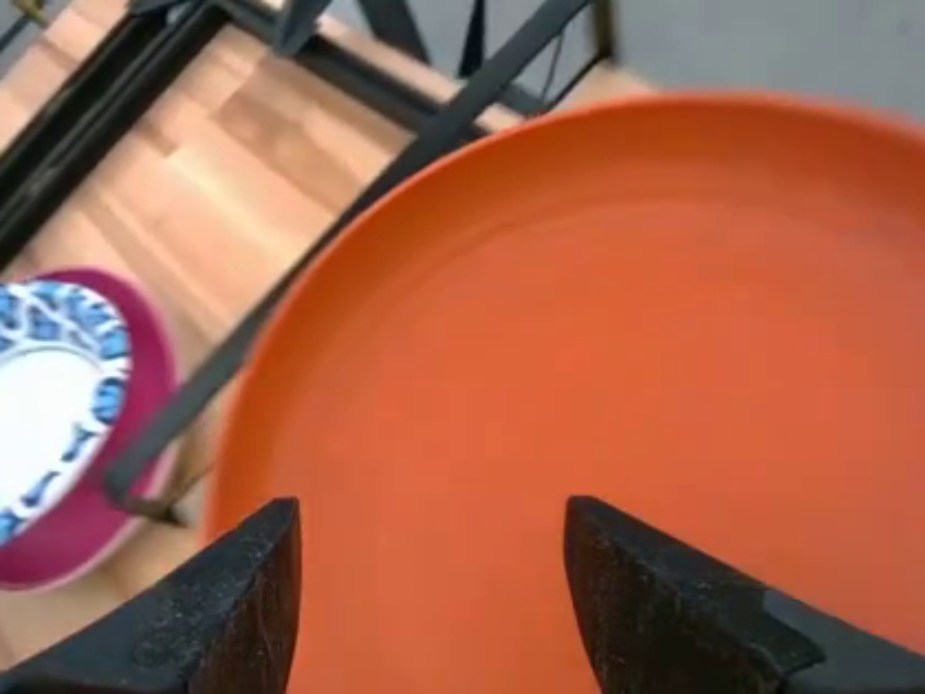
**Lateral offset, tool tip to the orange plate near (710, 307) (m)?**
0.073 m right

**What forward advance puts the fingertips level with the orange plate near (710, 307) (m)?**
0.078 m

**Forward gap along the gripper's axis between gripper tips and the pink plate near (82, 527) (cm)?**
22.5 cm

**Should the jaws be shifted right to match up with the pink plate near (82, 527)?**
no

